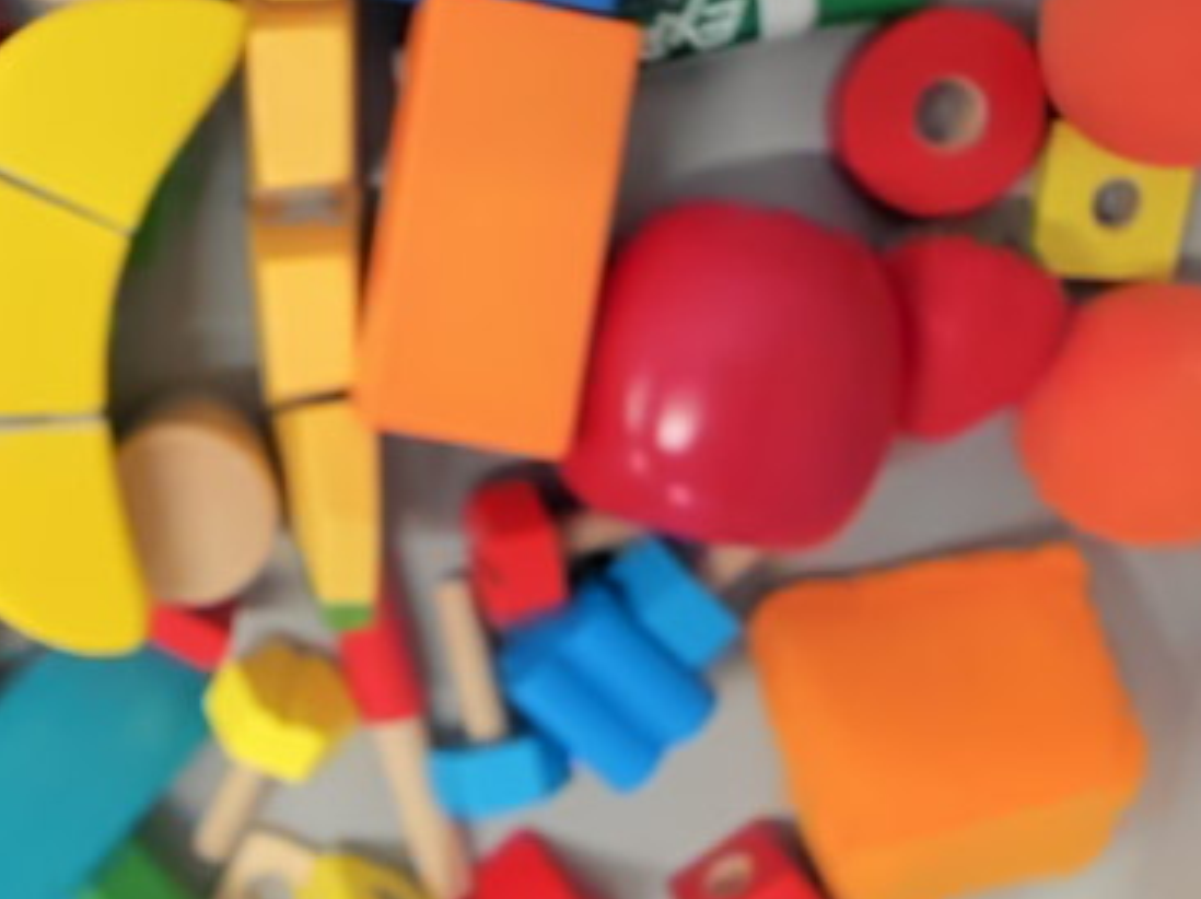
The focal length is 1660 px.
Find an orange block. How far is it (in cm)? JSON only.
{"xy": [516, 86], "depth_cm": 33.9}
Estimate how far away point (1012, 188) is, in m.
0.41
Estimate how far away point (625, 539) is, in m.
0.41
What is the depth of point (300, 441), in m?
0.36
